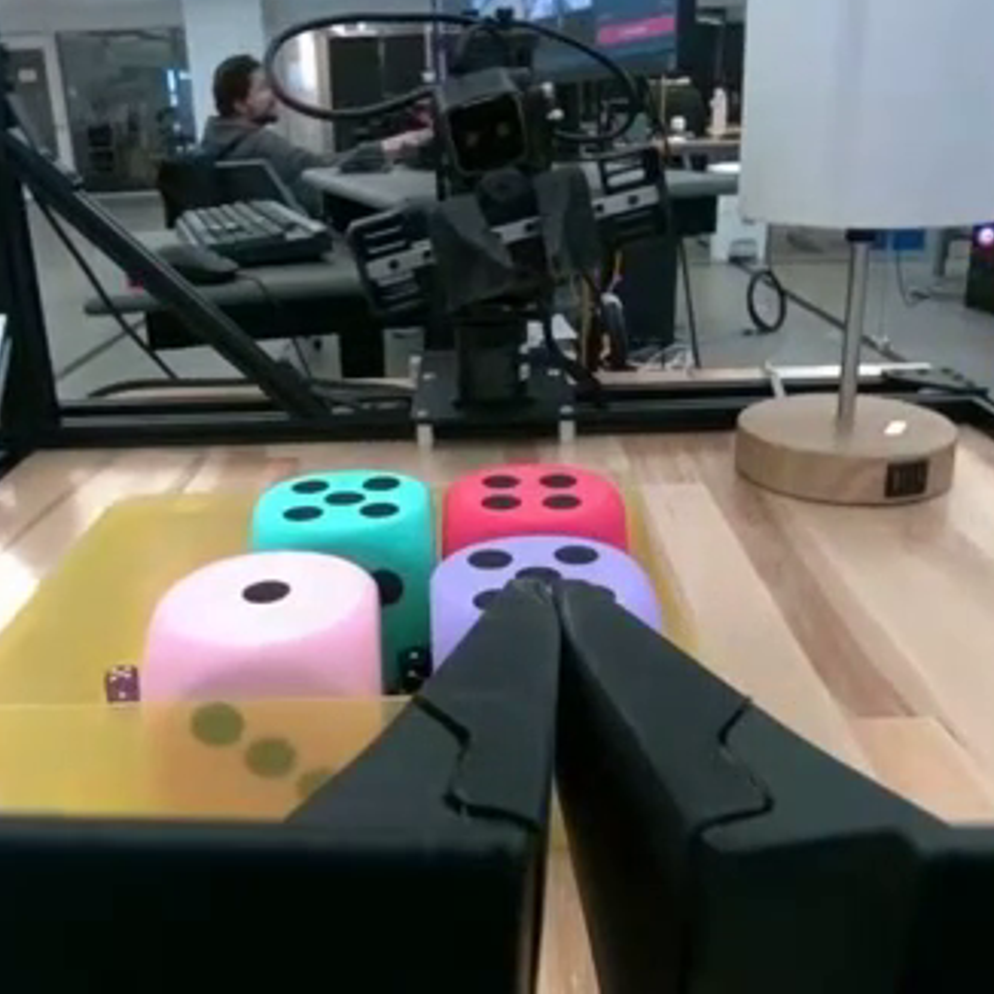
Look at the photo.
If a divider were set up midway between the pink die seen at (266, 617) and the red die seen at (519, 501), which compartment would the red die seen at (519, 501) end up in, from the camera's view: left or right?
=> right
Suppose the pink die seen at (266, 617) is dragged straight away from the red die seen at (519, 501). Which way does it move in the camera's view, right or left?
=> left
